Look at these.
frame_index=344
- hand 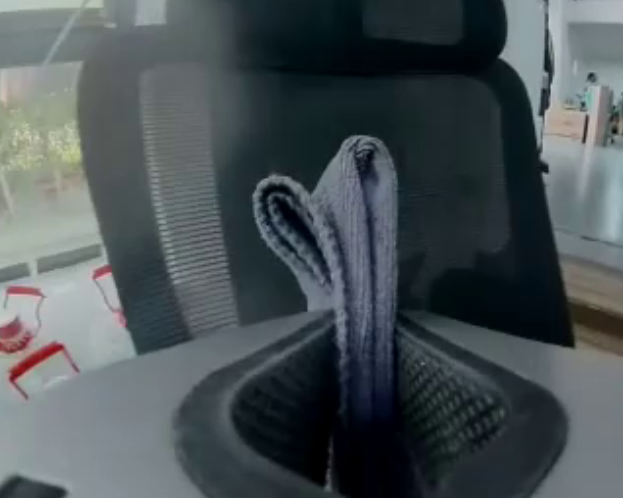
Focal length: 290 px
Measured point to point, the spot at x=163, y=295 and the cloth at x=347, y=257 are 22.1 centimeters apart.
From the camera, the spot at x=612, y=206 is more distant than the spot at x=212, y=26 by 106.7 centimeters.
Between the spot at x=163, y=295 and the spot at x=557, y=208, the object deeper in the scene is the spot at x=557, y=208.
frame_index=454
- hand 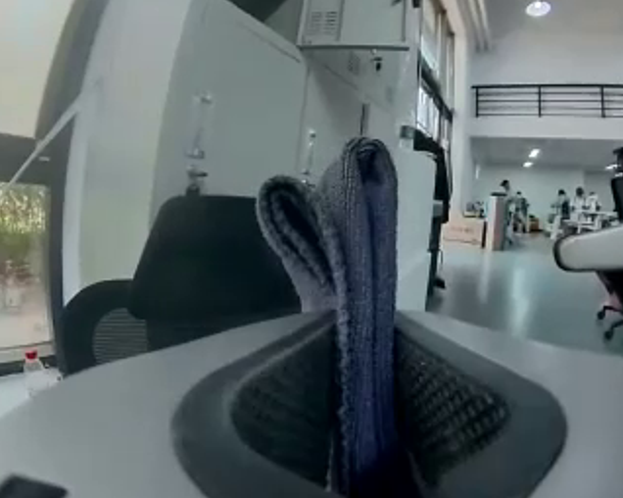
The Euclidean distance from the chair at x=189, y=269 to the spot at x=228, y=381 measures 36.3 centimeters.
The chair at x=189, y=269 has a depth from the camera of 40.8 centimeters.
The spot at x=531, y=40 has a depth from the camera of 447.1 centimeters.
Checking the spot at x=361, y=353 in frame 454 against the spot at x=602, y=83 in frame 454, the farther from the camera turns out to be the spot at x=602, y=83 in frame 454.
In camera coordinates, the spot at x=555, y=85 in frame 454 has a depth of 455.9 centimeters.
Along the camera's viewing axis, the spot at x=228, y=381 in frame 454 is 7.4 centimeters out.
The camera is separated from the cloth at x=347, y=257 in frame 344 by 10.1 centimeters.
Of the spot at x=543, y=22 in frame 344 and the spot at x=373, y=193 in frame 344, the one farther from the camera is the spot at x=543, y=22 in frame 344.
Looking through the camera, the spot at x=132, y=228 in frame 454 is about 46.8 centimeters away.
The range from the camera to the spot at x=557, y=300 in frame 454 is 208.3 centimeters.
